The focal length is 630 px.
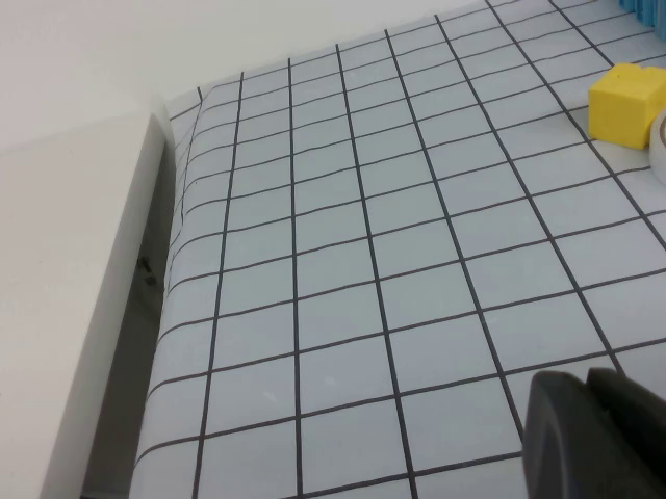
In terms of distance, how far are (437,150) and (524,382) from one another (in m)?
0.200

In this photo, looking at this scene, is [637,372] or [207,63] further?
[207,63]

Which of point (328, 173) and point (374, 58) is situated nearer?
point (328, 173)

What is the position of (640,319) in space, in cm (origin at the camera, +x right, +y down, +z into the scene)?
(13.9, 2.9, 29.0)

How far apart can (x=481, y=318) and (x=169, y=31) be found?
42.2 centimetres

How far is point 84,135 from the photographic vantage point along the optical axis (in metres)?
0.606

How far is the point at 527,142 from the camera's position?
413 millimetres

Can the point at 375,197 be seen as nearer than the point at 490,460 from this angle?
No

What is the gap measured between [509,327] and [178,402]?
16.8 cm

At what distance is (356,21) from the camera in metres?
0.596

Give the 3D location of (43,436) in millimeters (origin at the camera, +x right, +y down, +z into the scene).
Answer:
(-153, 94, 335)

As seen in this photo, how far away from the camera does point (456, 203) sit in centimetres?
38.5

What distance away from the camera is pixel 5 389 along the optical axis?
0.367 meters

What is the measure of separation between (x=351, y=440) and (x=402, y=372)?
0.041 metres

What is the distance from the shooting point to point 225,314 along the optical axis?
1.189 feet

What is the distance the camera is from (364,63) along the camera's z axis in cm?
56.3

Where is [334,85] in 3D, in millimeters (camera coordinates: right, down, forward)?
(0, -147, 545)

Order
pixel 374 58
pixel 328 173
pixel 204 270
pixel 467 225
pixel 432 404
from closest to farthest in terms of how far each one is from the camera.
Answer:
pixel 432 404, pixel 467 225, pixel 204 270, pixel 328 173, pixel 374 58

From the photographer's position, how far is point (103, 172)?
21.26 inches

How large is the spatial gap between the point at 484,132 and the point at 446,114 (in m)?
0.040

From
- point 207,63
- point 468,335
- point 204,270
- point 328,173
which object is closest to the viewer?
point 468,335

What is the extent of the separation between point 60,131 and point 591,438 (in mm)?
636

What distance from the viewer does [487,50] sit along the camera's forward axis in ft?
1.711
